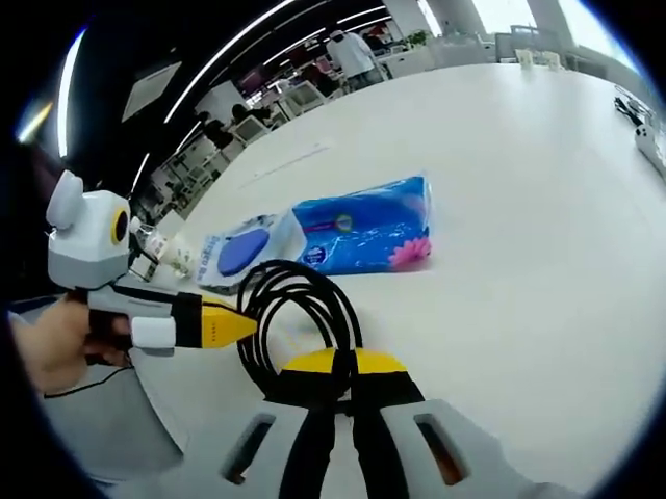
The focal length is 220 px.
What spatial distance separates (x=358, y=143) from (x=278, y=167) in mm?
219

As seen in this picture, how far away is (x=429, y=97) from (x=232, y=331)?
55.5 centimetres

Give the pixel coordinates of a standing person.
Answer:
[352, 52]

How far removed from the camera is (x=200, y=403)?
169 millimetres

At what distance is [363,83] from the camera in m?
2.012

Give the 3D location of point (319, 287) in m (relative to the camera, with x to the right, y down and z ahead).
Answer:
(-0.015, 0.024, 0.150)

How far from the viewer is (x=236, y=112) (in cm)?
236.0

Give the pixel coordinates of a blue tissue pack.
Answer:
[359,237]

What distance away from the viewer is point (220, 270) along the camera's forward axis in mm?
287

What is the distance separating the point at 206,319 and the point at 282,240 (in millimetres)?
159

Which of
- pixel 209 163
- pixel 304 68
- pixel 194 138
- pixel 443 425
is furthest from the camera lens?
pixel 194 138

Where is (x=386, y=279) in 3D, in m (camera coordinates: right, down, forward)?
(0.035, 0.020, 0.169)

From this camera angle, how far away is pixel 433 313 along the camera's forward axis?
5.33 inches

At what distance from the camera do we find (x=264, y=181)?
0.464 meters

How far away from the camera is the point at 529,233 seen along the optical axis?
12.7 centimetres

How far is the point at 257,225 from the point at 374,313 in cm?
25.0

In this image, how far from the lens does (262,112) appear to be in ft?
8.108

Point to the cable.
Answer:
(297, 312)

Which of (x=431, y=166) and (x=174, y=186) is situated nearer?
(x=431, y=166)

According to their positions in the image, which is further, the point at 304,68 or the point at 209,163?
the point at 209,163
